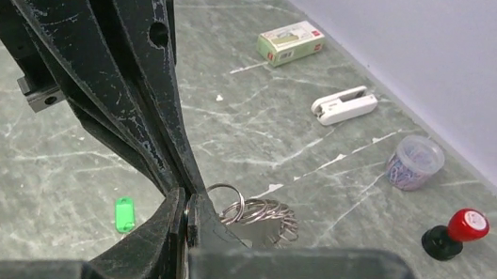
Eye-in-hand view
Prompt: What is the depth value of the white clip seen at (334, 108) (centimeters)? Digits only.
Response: 56.6

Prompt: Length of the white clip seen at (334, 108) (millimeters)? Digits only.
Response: 101

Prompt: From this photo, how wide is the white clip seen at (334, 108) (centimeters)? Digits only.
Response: 4.5

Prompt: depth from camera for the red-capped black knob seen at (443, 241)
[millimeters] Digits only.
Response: 447

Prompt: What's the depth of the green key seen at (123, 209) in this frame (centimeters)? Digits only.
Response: 46.6

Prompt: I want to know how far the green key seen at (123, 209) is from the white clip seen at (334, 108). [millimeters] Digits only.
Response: 346

